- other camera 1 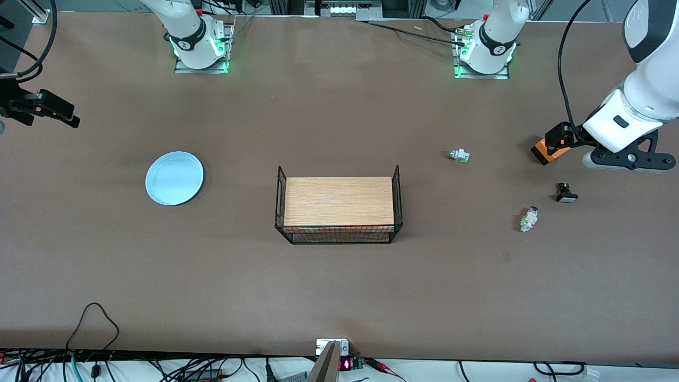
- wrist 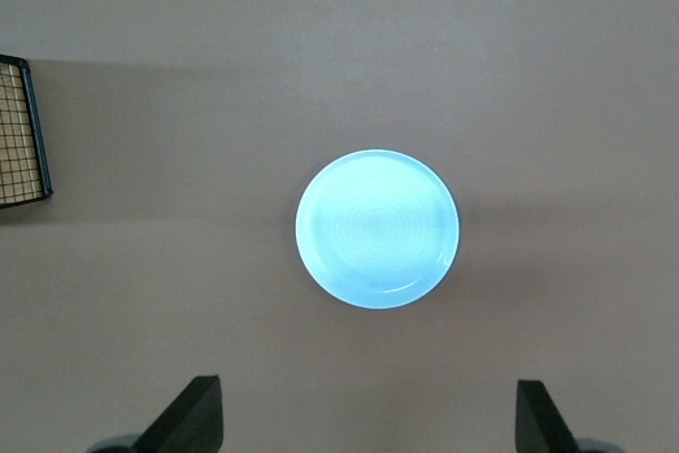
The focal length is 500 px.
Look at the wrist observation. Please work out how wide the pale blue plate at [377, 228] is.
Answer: approximately 18.9 cm
